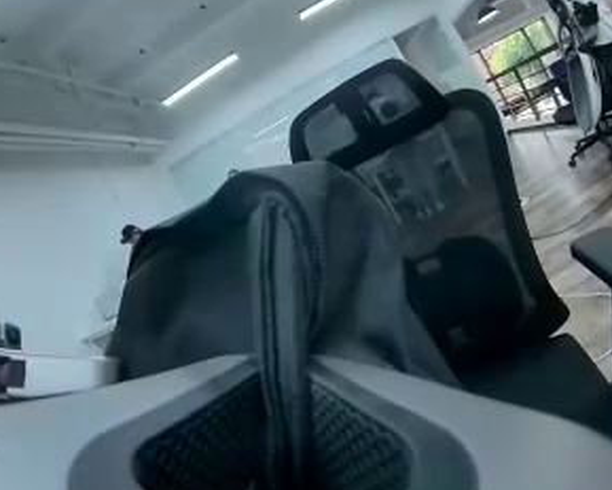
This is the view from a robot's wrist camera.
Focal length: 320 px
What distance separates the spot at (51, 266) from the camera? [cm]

About 270.6 centimetres.

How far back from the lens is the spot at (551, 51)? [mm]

About 3479 millimetres.

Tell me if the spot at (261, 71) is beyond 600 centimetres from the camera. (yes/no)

No.

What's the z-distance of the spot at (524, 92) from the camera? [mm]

About 3978 millimetres.

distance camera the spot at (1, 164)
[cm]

About 242.6 centimetres.

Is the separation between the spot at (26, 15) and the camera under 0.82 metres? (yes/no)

No.

